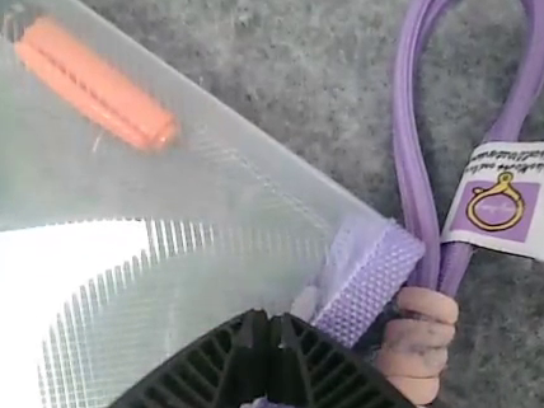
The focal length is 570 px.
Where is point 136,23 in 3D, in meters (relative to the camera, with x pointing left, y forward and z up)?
(0.036, 0.159, 0.048)

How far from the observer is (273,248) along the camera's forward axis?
0.497ft

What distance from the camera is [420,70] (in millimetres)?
157

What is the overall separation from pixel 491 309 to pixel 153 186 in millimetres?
95

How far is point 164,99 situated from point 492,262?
97mm

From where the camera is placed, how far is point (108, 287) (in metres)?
0.15

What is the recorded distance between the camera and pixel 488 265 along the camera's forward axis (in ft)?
0.48

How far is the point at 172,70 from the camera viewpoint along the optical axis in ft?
0.52

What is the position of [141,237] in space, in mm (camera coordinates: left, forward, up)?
(35, 155, -9)

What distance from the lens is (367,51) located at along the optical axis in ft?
0.51

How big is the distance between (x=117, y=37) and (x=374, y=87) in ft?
0.23

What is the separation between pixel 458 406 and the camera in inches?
5.45

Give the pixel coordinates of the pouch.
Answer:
[364,278]

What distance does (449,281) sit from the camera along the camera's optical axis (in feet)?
0.44

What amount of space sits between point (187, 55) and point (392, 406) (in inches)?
4.10
